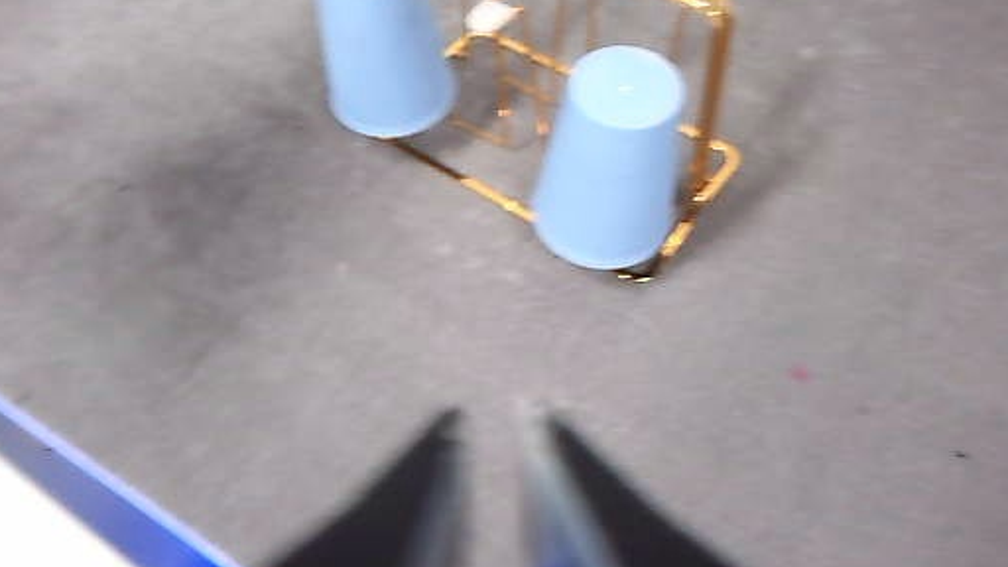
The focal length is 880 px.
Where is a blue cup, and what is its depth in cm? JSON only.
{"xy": [603, 199], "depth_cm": 46.6}
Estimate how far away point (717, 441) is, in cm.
48.5
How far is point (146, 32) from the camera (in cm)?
68.8
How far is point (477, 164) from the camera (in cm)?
60.3
